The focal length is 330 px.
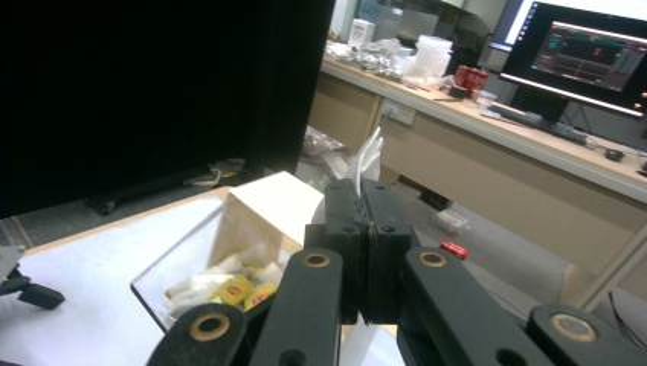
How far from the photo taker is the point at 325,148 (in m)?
2.168

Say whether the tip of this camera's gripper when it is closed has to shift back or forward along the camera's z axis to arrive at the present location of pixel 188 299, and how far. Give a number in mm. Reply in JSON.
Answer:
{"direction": "forward", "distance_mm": 127}

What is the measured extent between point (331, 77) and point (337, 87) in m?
0.066

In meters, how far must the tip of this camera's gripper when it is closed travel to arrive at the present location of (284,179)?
0.188

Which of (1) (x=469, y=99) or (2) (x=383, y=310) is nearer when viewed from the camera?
(2) (x=383, y=310)

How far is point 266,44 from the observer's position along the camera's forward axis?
1.304 metres

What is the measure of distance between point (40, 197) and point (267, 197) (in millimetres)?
1296

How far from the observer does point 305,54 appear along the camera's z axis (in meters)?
1.417

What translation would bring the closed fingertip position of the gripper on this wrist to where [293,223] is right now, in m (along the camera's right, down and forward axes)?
(-0.030, 0.023, 0.130)

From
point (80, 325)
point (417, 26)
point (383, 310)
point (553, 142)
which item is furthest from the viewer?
point (417, 26)

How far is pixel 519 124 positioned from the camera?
145.3 centimetres

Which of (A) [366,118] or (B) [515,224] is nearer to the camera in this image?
(B) [515,224]

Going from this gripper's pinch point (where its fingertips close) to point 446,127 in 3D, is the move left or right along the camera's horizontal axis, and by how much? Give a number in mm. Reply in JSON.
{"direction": "right", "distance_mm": 546}

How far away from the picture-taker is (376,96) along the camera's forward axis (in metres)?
1.661

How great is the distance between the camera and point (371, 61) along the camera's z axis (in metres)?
1.688

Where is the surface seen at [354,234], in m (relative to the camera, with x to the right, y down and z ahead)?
(0.008, 0.012, 0.080)

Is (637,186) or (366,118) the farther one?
(366,118)

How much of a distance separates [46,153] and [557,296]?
2.250 m

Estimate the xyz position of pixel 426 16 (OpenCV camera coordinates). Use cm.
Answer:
(71.4, -115.1, 227.5)

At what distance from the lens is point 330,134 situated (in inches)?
76.20

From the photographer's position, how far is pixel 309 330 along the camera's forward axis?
5.1cm

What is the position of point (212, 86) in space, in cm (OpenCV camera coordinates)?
(-45.4, -39.9, 136.6)

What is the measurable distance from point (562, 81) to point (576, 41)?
6.48 inches

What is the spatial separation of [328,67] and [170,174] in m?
0.967

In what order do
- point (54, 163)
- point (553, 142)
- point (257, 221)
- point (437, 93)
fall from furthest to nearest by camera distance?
point (437, 93) > point (553, 142) > point (54, 163) > point (257, 221)

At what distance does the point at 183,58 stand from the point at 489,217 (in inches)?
56.56

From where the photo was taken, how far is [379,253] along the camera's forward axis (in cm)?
7.9
